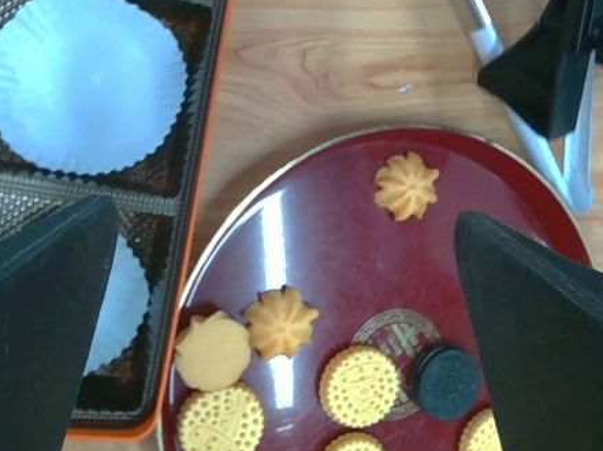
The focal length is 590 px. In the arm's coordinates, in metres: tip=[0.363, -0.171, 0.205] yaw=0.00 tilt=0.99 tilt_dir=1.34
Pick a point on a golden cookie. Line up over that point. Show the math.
Golden cookie: at (220, 417)
Going straight down, the gripper lands at: (190, 201)
Error right in the image ≈ 0.029 m
Error up in the image ≈ -0.120 m
Image right, in the arm's axes = (cos(yaw), sin(yaw)) = (cos(0.00), sin(0.00)) = (1.000, 0.000)
Image up, in the arm's axes = (-sin(yaw), cos(yaw)) = (0.000, 1.000)
Move = error right · image right + error up · image up = 0.029 · (1.000, 0.000) + (-0.120) · (0.000, 1.000) = (0.029, -0.120) m
Target = tip + move = (0.363, -0.171) + (0.029, -0.120) = (0.392, -0.291) m
Length of the move = √(0.029² + (-0.120)²) = 0.123 m
Lined up before the move (within 0.02 m)? 0.123 ≥ 0.02, so no
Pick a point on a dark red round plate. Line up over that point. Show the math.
Dark red round plate: at (309, 237)
Going straight down, the gripper lands at: (190, 201)
Error right in the image ≈ 0.081 m
Error up in the image ≈ -0.022 m
Image right, in the arm's axes = (cos(yaw), sin(yaw)) = (cos(0.00), sin(0.00)) = (1.000, 0.000)
Image up, in the arm's axes = (-sin(yaw), cos(yaw)) = (0.000, 1.000)
Move = error right · image right + error up · image up = 0.081 · (1.000, 0.000) + (-0.022) · (0.000, 1.000) = (0.081, -0.022) m
Target = tip + move = (0.363, -0.171) + (0.081, -0.022) = (0.444, -0.193) m
Length of the move = √(0.081² + (-0.022)²) = 0.084 m
Lined up before the move (within 0.02 m)? 0.084 ≥ 0.02, so no
